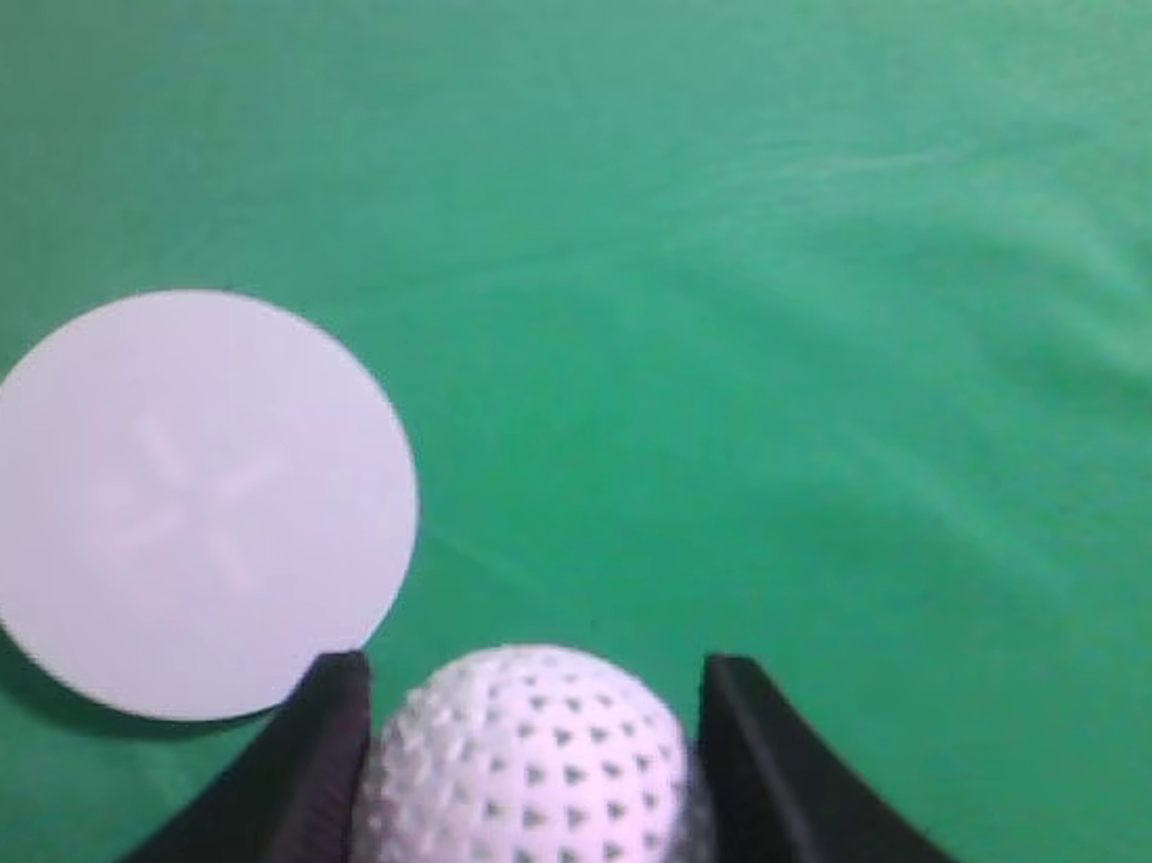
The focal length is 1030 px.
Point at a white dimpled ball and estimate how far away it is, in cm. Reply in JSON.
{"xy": [535, 828], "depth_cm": 9.4}
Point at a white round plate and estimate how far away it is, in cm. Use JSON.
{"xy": [191, 497], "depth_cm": 28.4}
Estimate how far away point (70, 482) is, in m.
0.282
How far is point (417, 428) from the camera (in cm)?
29.1
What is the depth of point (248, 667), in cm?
28.5
